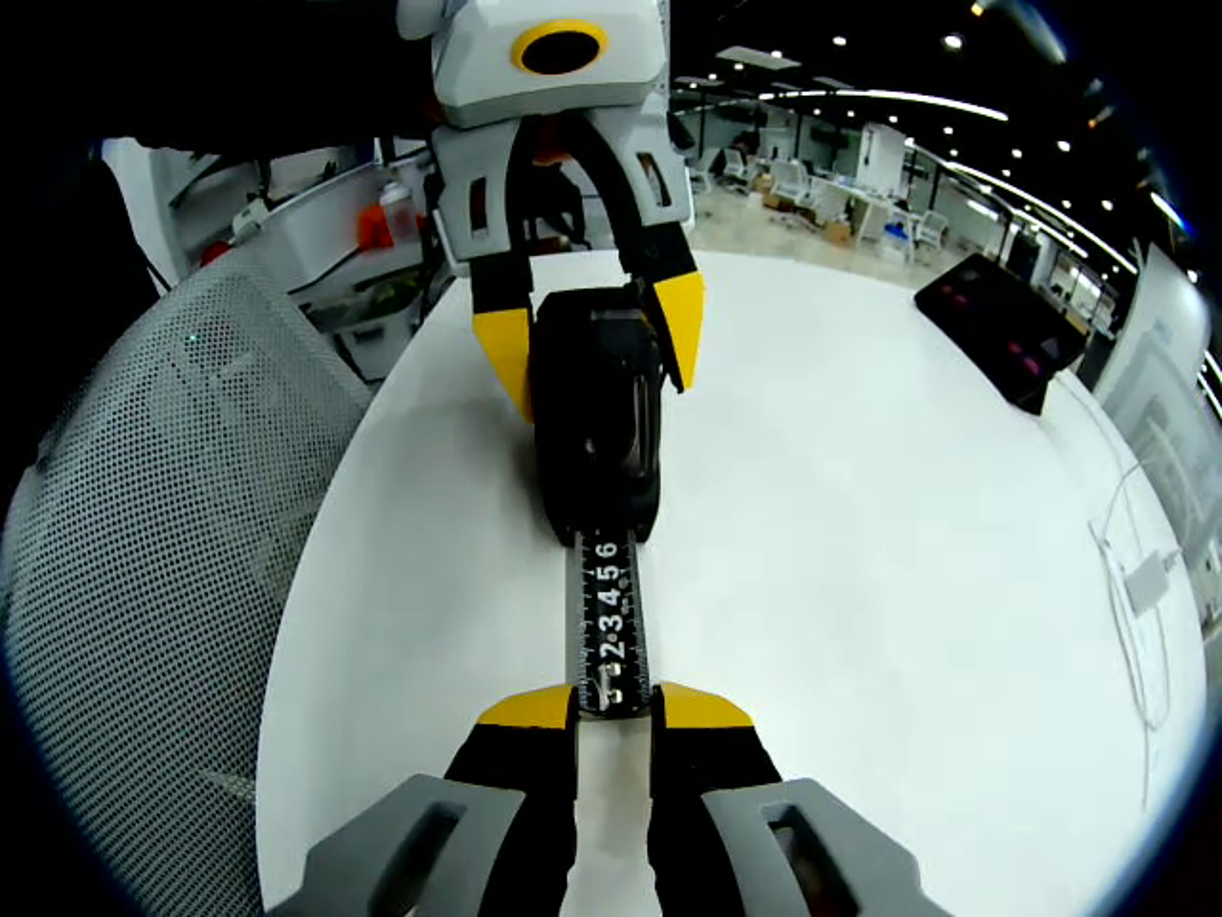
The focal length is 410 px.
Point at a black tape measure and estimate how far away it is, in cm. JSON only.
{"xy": [613, 660], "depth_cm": 12.4}
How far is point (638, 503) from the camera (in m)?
0.152
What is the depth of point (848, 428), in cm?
20.7
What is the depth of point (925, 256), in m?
2.799
